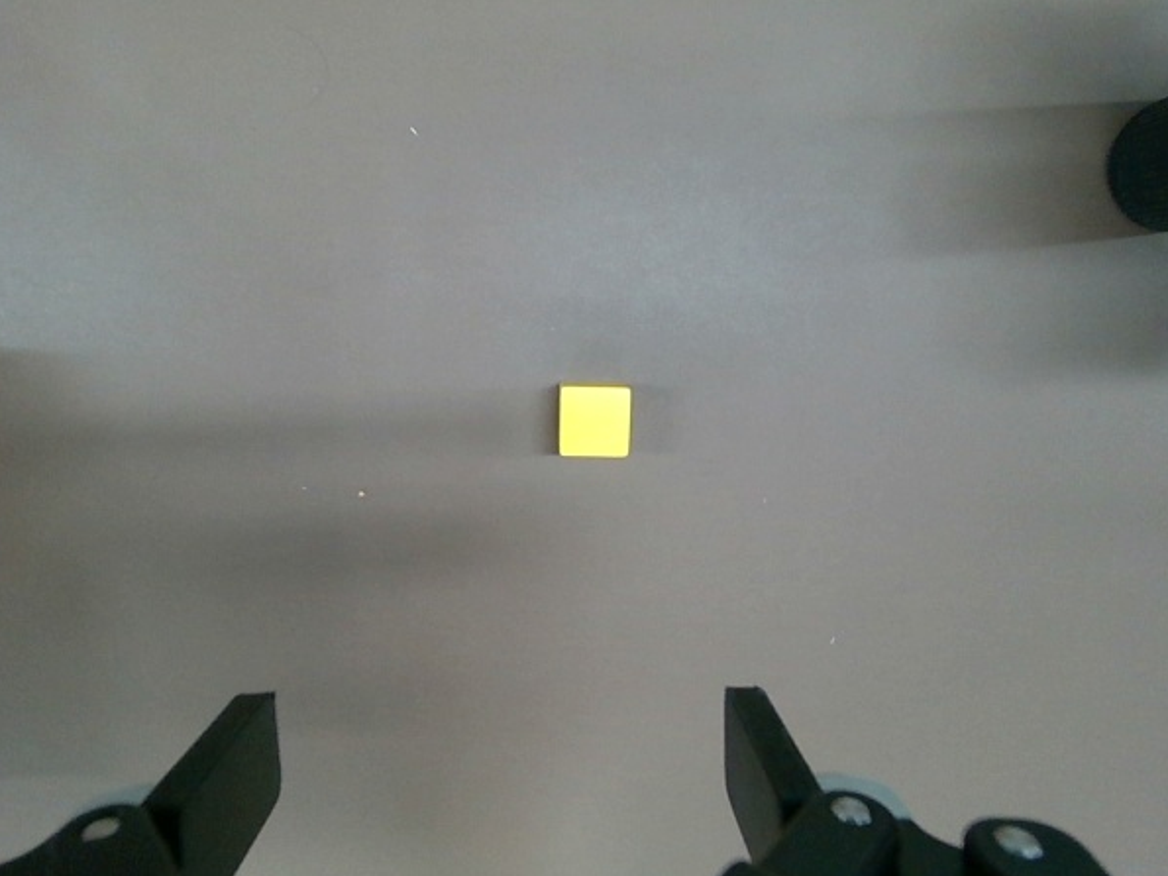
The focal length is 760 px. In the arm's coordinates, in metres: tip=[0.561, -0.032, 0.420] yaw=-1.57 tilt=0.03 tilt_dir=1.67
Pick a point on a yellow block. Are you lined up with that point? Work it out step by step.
Yellow block: pixel (593, 409)
Going straight down, the gripper lands at: (547, 439)
Offset right in the picture ≈ 0.034 m
Offset up in the picture ≈ 0.028 m
Picture right, in the arm's axes = (cos(yaw), sin(yaw)) = (cos(-1.57), sin(-1.57)) = (0.001, -1.000)
Picture up, in the arm's axes = (-sin(yaw), cos(yaw)) = (1.000, 0.001)
Move = offset right × picture right + offset up × picture up = 0.034 × (0.001, -1.000) + 0.028 × (1.000, 0.001) = (0.028, -0.034) m
New position = tip + move = (0.561, -0.032) + (0.028, -0.034) = (0.589, -0.066) m
Distance to move = √(0.028² + (-0.034)²) = 0.044 m
Lined up (within 0.02 m)? 0.044 ≥ 0.02, so no
